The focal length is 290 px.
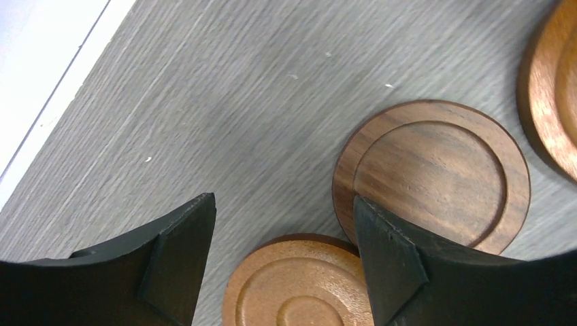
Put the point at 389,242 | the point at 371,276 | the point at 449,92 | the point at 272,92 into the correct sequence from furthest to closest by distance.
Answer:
the point at 272,92, the point at 449,92, the point at 371,276, the point at 389,242

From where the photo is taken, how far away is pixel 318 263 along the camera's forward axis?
0.153 m

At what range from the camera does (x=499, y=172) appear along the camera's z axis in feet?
0.443

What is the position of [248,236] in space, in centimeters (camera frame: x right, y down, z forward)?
(-2.4, 4.3, 18.0)

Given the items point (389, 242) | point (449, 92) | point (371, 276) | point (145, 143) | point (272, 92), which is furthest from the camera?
point (145, 143)

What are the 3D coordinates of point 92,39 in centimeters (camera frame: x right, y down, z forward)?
(-13.0, -8.4, 19.3)

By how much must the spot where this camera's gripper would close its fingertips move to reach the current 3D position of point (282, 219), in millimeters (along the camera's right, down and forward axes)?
(-1, 14, 22)

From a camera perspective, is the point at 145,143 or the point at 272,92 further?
the point at 145,143

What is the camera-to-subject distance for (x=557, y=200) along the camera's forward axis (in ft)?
0.438

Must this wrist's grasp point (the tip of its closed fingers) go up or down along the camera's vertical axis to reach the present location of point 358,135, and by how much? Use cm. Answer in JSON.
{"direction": "up", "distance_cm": 3.3}

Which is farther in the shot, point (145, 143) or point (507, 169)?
point (145, 143)

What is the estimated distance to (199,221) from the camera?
124mm

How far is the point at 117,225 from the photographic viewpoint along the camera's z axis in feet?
0.678

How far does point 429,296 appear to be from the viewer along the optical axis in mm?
70

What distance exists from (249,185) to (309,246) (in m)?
0.051

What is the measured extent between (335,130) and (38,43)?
0.736ft

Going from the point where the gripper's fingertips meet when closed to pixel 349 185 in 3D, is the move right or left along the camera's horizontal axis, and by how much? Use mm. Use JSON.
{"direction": "right", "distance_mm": 34}

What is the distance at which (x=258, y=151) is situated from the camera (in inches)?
6.70

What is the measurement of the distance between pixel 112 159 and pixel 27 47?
0.111 metres

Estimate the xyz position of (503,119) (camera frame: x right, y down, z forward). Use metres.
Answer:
(0.100, -0.021, 0.135)

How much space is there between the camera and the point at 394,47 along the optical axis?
143 millimetres

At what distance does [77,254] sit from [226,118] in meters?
0.111

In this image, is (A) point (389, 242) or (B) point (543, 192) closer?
(A) point (389, 242)

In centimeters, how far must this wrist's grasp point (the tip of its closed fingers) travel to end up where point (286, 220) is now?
2.6

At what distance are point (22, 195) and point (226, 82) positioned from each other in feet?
0.643

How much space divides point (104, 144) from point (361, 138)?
171mm

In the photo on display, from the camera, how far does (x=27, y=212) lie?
0.230m
